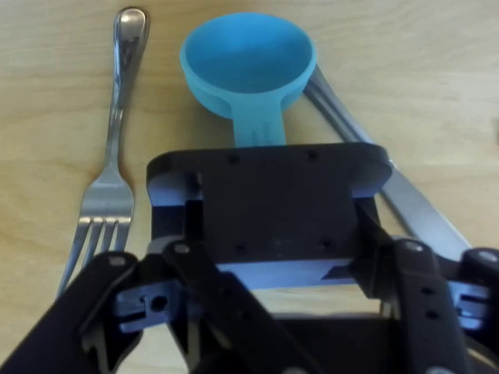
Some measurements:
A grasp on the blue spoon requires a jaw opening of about 0.07 metres.
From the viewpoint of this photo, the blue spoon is 0.24 metres away.
